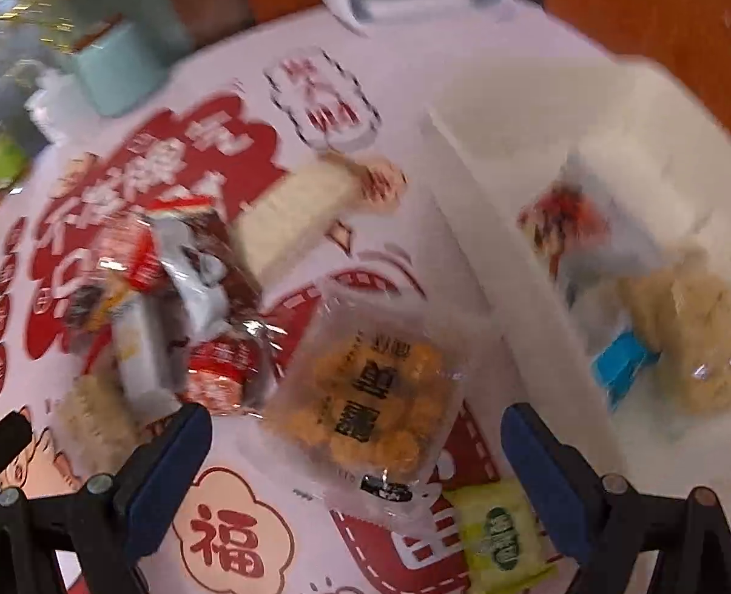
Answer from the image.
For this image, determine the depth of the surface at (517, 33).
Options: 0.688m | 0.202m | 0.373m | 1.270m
0.373m
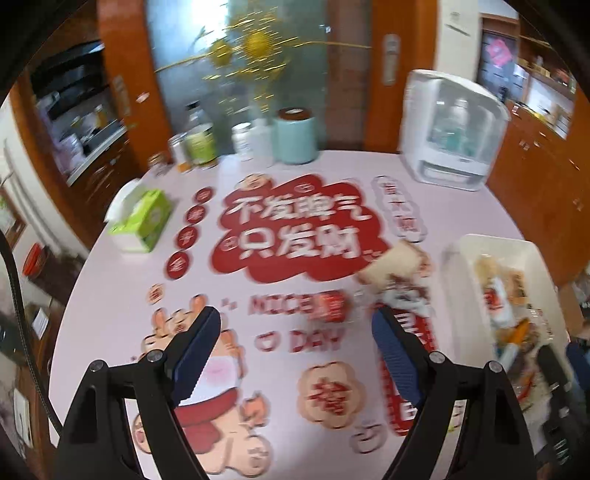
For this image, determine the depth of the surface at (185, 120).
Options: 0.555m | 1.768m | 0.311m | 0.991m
0.555m
